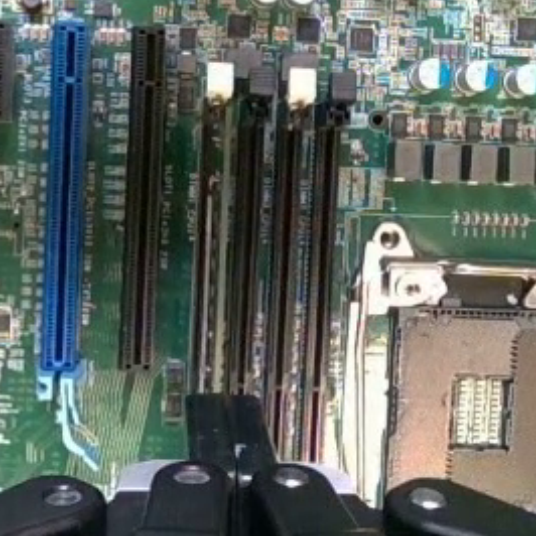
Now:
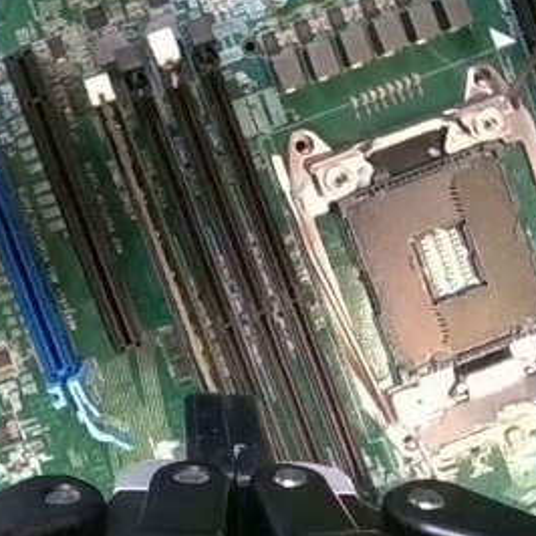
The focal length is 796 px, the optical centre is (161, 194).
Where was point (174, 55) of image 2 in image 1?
[307, 98]
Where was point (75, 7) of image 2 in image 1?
[223, 7]
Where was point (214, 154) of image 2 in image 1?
[298, 210]
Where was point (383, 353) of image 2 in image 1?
[379, 476]
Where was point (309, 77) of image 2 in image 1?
[422, 174]
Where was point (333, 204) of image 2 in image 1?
[393, 309]
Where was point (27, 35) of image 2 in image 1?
[164, 14]
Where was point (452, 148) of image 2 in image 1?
[531, 303]
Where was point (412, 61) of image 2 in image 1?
[527, 201]
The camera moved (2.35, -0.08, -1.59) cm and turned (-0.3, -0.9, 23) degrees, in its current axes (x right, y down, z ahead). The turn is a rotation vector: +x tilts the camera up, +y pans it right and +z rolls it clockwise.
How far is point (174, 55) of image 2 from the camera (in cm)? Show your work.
In image 1: (307, 98)
Lens distortion: small
Without the rotation = (307, 98) rotated by (0.3, 0.9, -23) degrees = (270, 42)
Shift in x = 270 - 174 = 96 px
Pixels from centre = 270 - 161 = 109 px
Depth = (focal length · move right - pixels from centre · move ahead) / shift = (796 · 2.35 - 109 · (-1.59)) / 96 = (1870.6 - (-173.31)) / 96 = 2043.91 / 96 = 21.3 cm
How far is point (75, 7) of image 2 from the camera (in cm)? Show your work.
In image 1: (223, 7)
Lens distortion: small
Without the rotation = (223, 7) rotated by (0.3, 0.9, -23) degrees = (156, -9)
Shift in x = 156 - 75 = 81 px
Pixels from centre = 156 - 161 = -5 px
Depth = (focal length · move right - pixels from centre · move ahead) / shift = (796 · 2.35 - (-5) · (-1.59)) / 81 = (1870.6 - 7.95) / 81 = 1862.65 / 81 = 23.0 cm
